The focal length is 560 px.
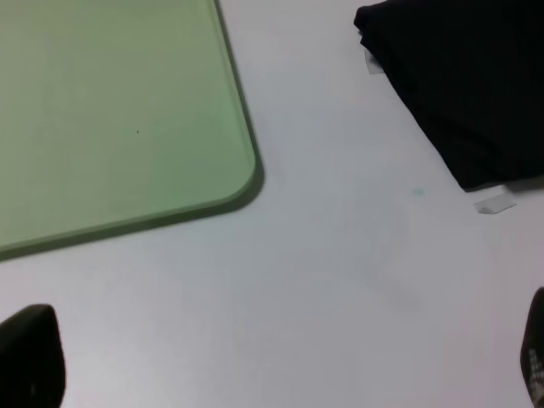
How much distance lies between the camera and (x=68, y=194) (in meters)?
0.42

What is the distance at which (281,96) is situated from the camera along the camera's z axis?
0.47 metres

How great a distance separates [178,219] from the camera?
41.1 centimetres

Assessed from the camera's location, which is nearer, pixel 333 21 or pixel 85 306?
pixel 85 306

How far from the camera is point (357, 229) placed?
0.40 metres

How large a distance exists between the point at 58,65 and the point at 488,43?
360 mm

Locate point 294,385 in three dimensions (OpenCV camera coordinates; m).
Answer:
(0.014, 0.112, 0.348)

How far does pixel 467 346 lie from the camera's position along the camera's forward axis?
14.06 inches

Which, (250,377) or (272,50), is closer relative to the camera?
(250,377)

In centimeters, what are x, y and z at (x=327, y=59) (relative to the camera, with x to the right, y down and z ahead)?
(4.8, -12.6, 48.5)

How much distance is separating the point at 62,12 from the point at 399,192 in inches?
13.73

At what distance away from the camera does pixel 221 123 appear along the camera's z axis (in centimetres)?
44.8

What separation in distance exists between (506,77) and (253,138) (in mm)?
203

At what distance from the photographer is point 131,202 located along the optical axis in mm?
414

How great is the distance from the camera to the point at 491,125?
1.378 ft

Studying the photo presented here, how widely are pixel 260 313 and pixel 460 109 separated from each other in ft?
0.71

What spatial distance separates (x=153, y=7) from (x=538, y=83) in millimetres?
338

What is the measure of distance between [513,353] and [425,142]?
0.543ft

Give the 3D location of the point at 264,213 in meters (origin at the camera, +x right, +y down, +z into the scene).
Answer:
(-0.006, 0.007, 0.410)

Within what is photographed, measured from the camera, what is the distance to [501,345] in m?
0.36
